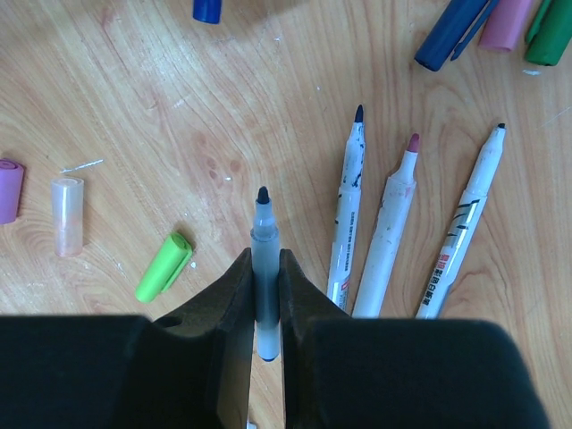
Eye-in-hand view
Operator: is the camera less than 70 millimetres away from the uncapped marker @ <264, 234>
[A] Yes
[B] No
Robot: [B]
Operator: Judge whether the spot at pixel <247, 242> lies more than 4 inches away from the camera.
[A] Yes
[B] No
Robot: [A]
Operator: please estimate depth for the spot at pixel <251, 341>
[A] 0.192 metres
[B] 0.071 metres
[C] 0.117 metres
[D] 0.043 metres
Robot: [C]
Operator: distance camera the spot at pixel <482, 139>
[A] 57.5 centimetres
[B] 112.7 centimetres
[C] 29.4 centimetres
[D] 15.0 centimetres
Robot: [D]
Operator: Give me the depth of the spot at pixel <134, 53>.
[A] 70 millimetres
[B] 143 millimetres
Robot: [B]
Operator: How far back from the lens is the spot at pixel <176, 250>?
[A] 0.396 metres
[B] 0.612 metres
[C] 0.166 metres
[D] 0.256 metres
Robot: [C]
